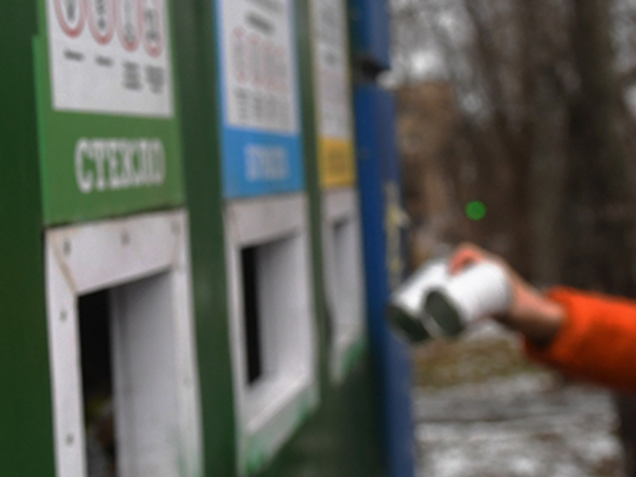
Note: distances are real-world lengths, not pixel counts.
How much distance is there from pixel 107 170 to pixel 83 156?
80mm

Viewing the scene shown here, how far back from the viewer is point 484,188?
1918 cm

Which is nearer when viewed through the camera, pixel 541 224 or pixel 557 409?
pixel 557 409

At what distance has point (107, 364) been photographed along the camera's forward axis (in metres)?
1.96

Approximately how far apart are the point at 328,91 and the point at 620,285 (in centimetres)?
306

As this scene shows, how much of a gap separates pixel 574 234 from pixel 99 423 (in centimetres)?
502

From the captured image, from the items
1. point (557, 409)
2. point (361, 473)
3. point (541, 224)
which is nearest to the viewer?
point (361, 473)

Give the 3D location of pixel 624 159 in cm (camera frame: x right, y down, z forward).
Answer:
(146, -38, 592)

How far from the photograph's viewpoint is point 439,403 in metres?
11.6

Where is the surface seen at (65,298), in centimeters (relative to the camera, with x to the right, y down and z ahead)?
(-29, 7, 139)

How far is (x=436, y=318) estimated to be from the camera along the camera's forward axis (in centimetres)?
260

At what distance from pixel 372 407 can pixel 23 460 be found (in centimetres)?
276

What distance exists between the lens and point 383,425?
4009mm

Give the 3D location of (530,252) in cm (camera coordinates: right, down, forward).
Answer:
(292, 17, 1713)

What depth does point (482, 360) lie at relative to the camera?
46.9 ft

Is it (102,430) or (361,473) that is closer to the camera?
(102,430)

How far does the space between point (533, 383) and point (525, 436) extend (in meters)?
2.54

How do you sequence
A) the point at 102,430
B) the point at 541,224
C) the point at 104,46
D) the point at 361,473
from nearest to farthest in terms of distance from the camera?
the point at 104,46 → the point at 102,430 → the point at 361,473 → the point at 541,224

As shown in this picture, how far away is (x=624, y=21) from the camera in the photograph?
504 inches

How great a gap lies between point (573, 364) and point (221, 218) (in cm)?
114

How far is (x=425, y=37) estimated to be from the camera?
16.6 metres

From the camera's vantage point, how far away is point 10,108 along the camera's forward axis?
1.26 m
